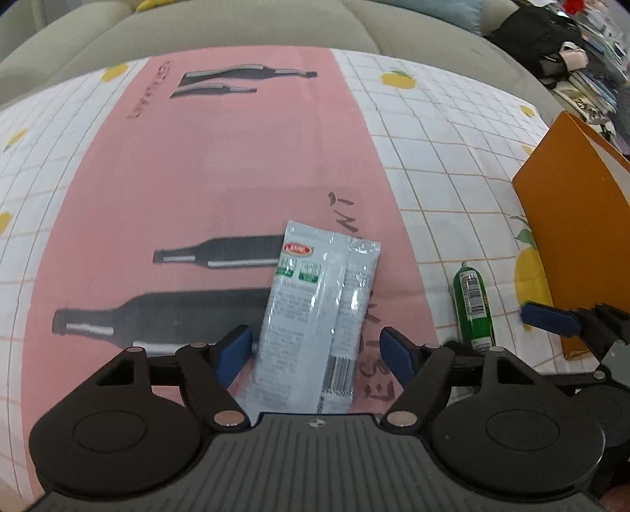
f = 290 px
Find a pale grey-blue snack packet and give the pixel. <315, 300>
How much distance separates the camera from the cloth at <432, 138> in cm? 28.2 cm
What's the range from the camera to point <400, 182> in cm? 23.9 cm
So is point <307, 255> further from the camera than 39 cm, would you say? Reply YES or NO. NO
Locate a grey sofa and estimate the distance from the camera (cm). <276, 31>, 40.2 cm
